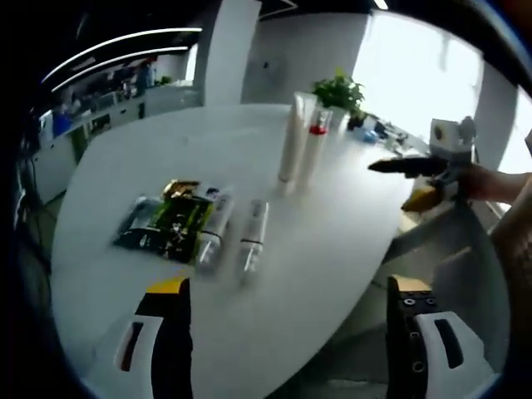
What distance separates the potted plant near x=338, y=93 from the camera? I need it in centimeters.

~84.7 centimeters

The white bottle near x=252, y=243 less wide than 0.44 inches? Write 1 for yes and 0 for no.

0

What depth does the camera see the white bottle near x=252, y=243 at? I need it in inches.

~8.0 inches

